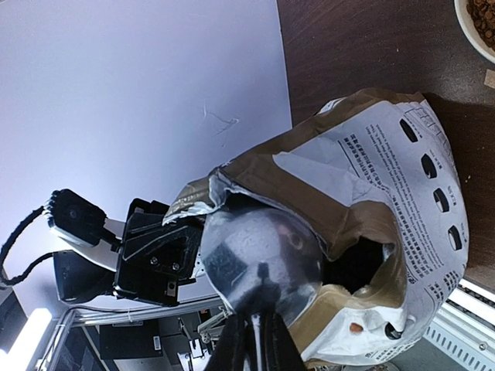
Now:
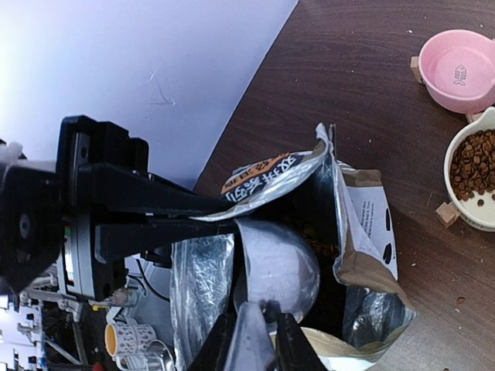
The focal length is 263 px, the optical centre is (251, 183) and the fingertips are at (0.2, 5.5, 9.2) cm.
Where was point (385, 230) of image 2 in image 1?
[410, 143]
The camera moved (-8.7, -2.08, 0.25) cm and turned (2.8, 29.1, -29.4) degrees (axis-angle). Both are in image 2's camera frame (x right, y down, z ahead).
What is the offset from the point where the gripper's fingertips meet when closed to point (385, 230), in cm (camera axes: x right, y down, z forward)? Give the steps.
In image 1: (410, 143)
Lens distortion: large, but it mostly cancels out here
With the camera's turn undone = (410, 143) rotated by (-2.8, -29.1, 29.4) degrees = (261, 201)
Shift in x = 261 - 385 = -124 px
Pixels from centre = 261 - 251 = 10 px
Depth = (focal length * move right - pixels from centre * move ahead) / shift = (263 * (-8.7) - 10 * 0.25) / (-124) = (-2288.1 - 2.5) / (-124) = -2290.6 / (-124) = 18.5 cm
Right of the camera ~ 10.5 cm
Down from the camera ~ 3.7 cm
From the fingertips = (right, down, depth) - fingertips = (10.5, 3.7, 18.5) - (0.2, 5.5, 9.2) = (10.3, -1.8, 9.3) cm
Between the fingers? no
